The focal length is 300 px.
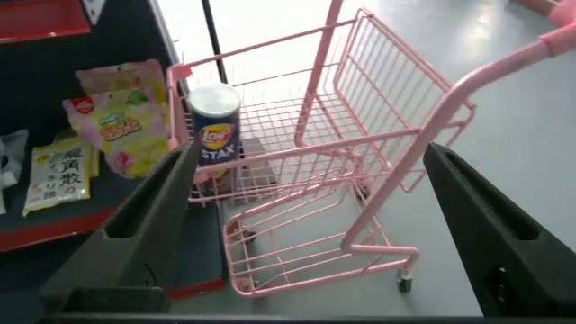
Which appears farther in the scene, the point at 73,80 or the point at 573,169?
the point at 573,169

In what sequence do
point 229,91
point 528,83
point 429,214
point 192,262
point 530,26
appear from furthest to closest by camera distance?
point 530,26
point 528,83
point 429,214
point 192,262
point 229,91

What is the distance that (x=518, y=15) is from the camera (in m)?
2.433

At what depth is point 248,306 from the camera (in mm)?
984

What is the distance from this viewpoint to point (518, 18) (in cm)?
239.8

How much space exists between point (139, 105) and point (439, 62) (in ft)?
6.791

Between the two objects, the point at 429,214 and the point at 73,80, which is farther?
the point at 429,214

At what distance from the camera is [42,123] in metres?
0.765

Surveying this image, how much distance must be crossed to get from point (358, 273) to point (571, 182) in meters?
1.190

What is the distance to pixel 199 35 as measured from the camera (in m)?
2.110

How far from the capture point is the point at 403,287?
39.52 inches

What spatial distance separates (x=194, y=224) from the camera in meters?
1.029

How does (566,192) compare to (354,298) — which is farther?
(566,192)

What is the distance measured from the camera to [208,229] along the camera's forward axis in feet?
3.334

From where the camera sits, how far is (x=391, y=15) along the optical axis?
8.198ft

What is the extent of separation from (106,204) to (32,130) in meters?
0.350

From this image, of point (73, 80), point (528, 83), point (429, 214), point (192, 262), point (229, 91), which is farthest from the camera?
point (528, 83)

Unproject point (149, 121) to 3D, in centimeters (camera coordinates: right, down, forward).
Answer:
(-28.4, -8.7, 61.3)

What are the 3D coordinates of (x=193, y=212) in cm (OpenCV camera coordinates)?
(-33.0, 17.9, 104.8)

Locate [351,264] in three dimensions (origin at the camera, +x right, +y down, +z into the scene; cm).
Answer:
(23.9, 37.0, 107.1)

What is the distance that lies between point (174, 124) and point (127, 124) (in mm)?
189

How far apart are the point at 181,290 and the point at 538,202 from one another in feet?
4.927

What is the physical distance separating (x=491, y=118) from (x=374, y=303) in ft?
4.127
